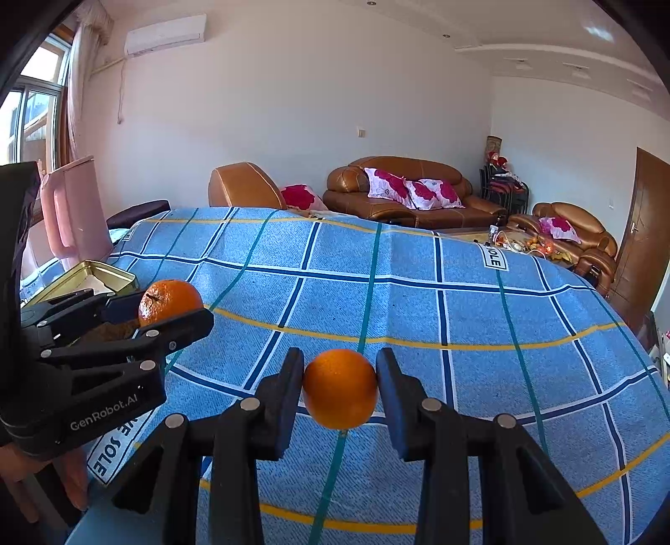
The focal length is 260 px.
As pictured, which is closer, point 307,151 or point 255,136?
point 255,136

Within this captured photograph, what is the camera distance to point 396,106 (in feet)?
7.994

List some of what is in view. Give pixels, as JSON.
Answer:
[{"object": "window", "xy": [37, 122]}]

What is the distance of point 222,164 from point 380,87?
1938mm

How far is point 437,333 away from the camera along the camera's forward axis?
0.743ft

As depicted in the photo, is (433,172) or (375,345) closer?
(375,345)

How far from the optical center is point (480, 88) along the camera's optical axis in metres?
2.674

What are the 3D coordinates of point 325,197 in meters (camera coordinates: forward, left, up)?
(2.482, 0.129, 0.922)

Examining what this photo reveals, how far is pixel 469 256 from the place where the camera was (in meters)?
0.284

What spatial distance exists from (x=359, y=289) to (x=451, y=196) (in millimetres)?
2792

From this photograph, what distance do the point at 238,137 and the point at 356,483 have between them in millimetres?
2596

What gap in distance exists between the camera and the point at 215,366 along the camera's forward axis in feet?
0.640

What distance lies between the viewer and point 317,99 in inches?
82.16

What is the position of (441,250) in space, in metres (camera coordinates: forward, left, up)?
(0.292, -0.126, 0.047)

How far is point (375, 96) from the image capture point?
2.281 m

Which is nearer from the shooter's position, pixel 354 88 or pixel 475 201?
pixel 354 88

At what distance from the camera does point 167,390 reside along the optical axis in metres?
0.164

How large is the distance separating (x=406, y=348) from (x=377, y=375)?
0.371ft
